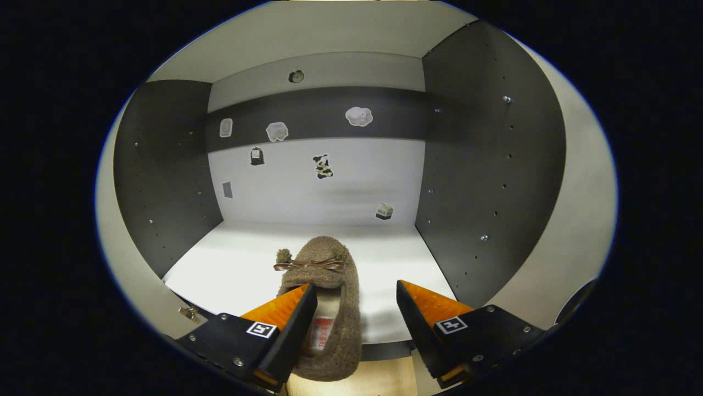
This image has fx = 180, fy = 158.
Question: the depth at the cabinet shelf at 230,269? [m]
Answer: 0.228 metres

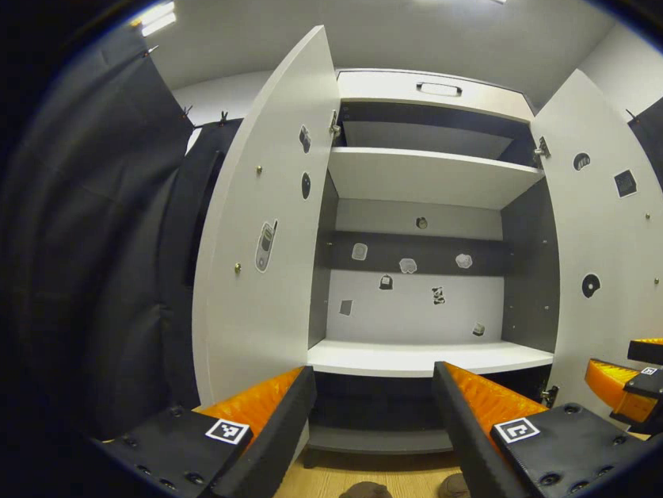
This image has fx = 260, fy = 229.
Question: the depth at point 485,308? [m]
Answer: 0.588 metres

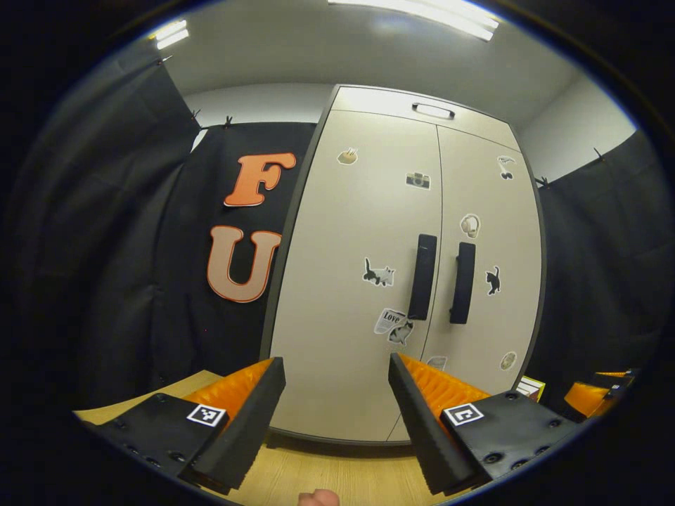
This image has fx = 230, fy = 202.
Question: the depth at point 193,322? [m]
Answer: 0.830 metres

